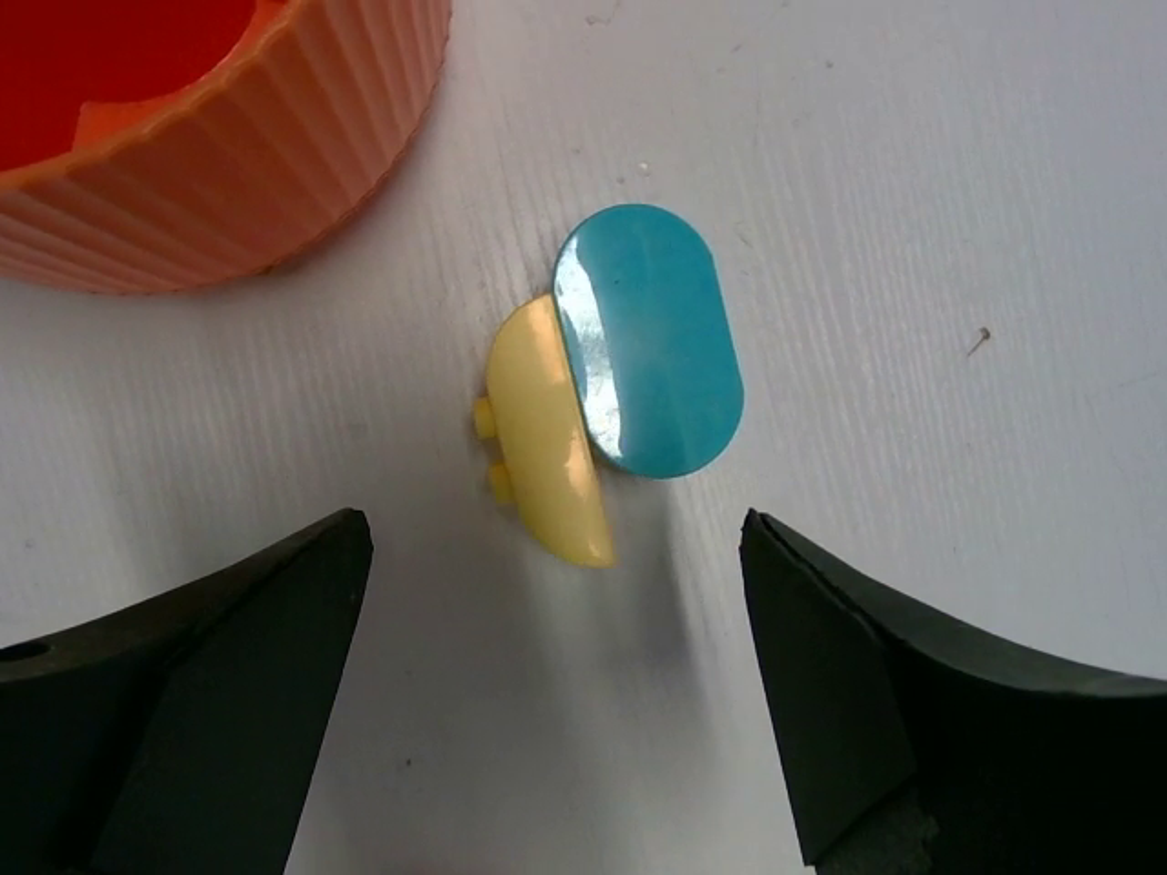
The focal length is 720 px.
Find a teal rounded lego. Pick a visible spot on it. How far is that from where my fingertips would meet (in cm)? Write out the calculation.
Where the fingertips would meet: at (553, 527), depth ≈ 14.9 cm
Teal rounded lego: at (639, 290), depth ≈ 16.0 cm
Ahead = object depth − fingertip depth = 16.0 − 14.9 = 1.1 cm
Right of the fingertips ≈ 1.9 cm
Down from the fingertips ≈ -5.2 cm
Distance = √(ahead² + right² + down²) = √(1.1² + 1.9² + (-5.2)²) = 5.6 cm
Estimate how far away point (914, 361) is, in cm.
20.2
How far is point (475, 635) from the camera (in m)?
0.191
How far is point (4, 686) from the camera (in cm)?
5.8
